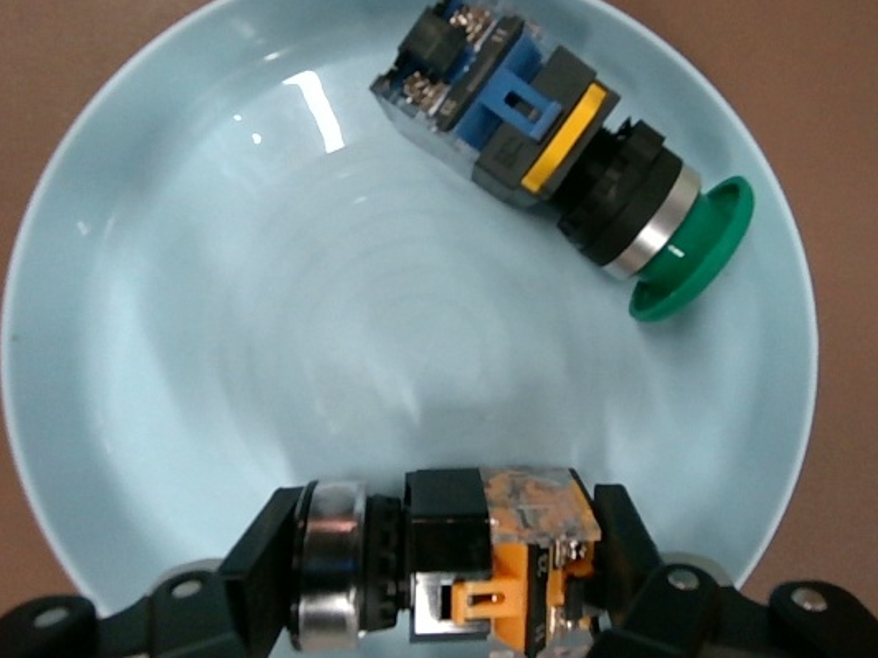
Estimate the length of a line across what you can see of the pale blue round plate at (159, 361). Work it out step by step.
Actual size ≈ 17.9 cm
Edge pixels: (6, 294), (804, 256)
Apparent size = √((804 − 6)² + (294 − 256)²) = 799 px
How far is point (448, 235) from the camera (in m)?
0.161
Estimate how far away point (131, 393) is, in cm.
16.1
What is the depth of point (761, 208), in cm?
14.4
